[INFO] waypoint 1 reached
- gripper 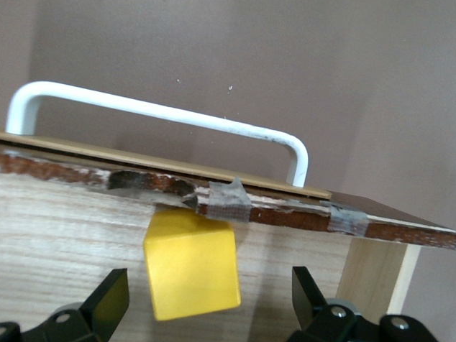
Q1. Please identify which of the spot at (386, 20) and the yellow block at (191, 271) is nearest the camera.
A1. The yellow block at (191, 271).

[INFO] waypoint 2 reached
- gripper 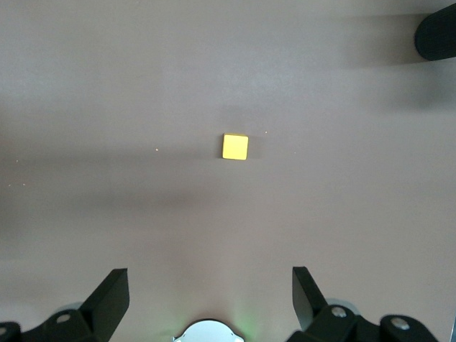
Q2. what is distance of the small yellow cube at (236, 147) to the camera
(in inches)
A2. About 23.1 in.

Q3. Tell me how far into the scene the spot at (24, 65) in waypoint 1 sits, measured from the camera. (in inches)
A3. About 10.3 in.

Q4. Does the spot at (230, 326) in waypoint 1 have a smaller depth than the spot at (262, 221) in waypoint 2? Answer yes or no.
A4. Yes.

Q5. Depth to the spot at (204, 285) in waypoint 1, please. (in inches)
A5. About 5.6 in.

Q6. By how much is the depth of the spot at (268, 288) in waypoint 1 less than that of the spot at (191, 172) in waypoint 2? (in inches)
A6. 17.0 in.

